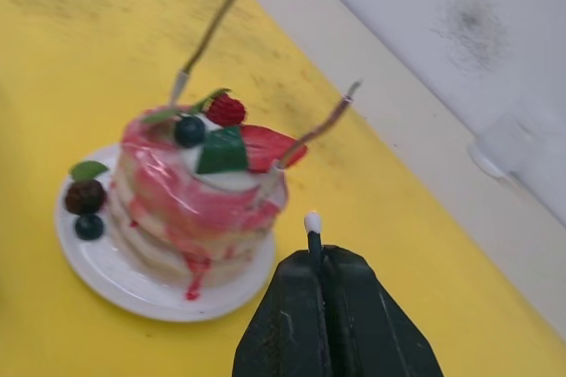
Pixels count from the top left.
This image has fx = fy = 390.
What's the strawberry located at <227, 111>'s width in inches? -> 0.6 in
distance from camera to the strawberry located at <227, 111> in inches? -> 7.1 in
